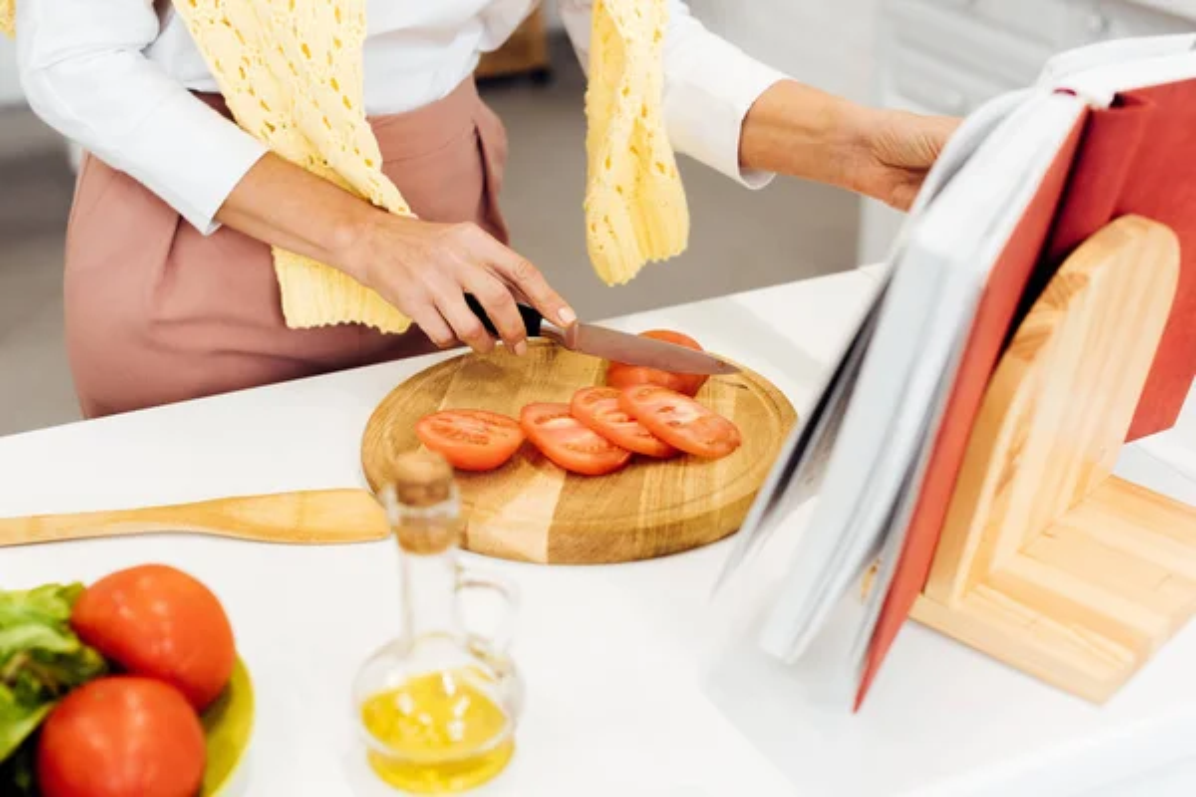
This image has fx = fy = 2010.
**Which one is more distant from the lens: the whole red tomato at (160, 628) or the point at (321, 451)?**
point at (321, 451)

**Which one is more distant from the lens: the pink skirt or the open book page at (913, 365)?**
pink skirt

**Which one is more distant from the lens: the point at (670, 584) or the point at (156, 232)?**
point at (156, 232)

